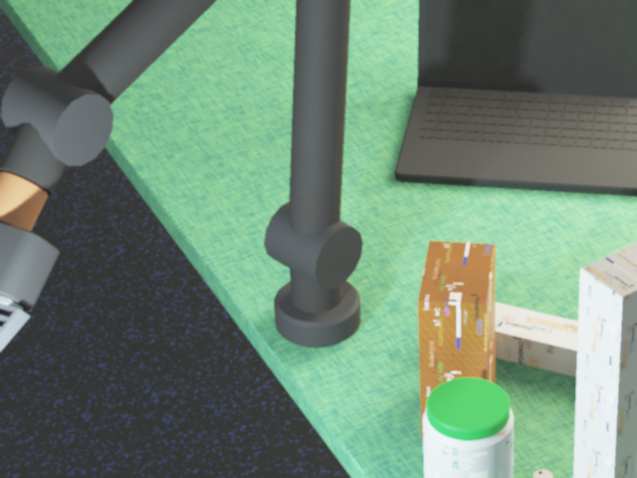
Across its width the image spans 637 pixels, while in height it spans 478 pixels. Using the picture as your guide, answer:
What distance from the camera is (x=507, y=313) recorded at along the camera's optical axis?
2.176m

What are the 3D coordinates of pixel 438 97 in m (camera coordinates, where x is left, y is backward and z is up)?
(-0.151, -2.577, 0.178)

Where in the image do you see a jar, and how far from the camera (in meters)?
(468,430), 1.911 meters

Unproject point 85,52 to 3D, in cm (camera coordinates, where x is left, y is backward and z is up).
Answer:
(21.5, -189.5, 17.2)

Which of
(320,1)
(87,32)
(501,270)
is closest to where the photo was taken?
(320,1)

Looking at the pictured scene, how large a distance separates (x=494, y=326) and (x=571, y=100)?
555 mm

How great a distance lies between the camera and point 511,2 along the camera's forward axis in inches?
99.92

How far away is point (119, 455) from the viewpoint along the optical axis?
3.095 meters

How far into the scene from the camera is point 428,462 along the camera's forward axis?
196.2cm

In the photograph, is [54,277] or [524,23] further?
[54,277]

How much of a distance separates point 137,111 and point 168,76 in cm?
8.9

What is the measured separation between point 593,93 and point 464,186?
24.3cm

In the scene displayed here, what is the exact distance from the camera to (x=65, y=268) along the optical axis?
11.449ft

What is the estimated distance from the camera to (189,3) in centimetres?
190.1

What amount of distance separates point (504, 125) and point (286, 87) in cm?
30.0

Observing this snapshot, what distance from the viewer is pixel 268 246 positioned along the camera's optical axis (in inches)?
85.51

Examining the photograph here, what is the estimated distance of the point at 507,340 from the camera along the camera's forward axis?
7.058ft

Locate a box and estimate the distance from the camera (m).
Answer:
[456, 315], 1.973 m

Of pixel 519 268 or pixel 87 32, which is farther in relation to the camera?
pixel 87 32
